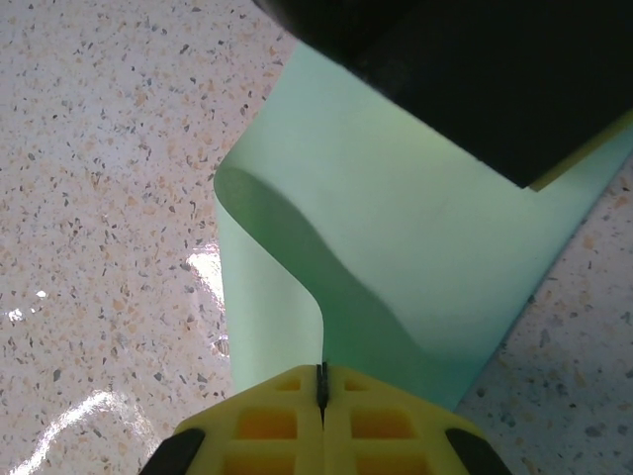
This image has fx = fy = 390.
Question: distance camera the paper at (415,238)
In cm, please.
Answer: About 10.5 cm from the camera.

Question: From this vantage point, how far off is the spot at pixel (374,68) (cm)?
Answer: Around 4.3 cm.

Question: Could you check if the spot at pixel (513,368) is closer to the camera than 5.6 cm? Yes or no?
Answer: no

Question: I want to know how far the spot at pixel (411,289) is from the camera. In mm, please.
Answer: 105 mm.

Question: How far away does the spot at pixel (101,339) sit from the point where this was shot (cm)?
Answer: Roughly 14.3 cm.

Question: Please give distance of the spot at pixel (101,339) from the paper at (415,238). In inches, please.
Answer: My estimate is 4.7 in.

